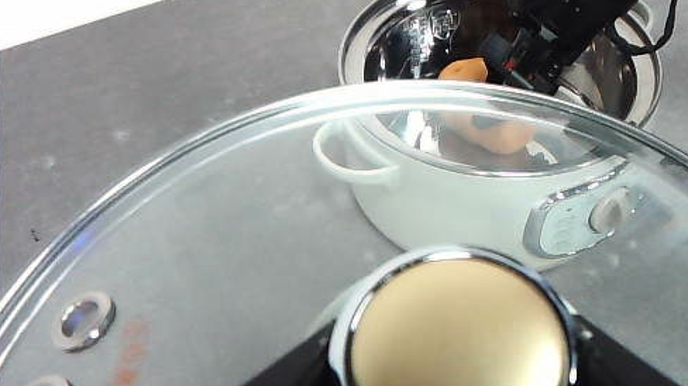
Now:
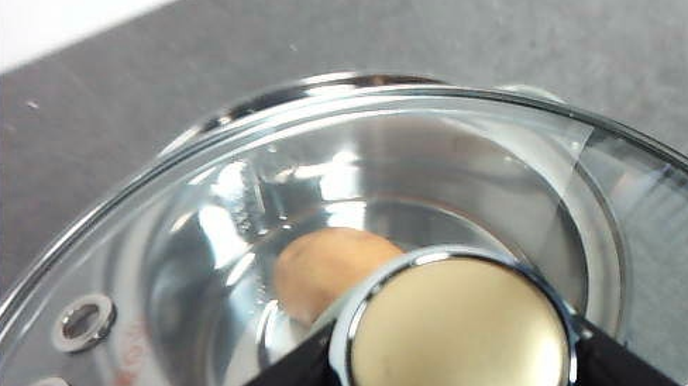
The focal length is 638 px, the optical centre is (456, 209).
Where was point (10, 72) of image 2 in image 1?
out of view
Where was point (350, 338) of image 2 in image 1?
moved
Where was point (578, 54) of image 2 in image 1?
[682, 2]
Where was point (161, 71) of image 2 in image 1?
out of view
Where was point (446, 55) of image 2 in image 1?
out of view
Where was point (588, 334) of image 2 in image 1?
on the gripper
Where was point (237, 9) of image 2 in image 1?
out of view
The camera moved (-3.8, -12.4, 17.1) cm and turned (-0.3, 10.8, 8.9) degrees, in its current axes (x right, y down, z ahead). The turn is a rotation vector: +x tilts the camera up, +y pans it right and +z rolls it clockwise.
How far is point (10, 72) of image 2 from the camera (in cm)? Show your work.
Match in image 1: out of view, so can't triangulate
Estimated depth: about 54.4 cm
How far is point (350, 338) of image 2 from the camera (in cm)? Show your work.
Match in image 1: it moved, so can't triangulate
Estimated depth: about 10.8 cm
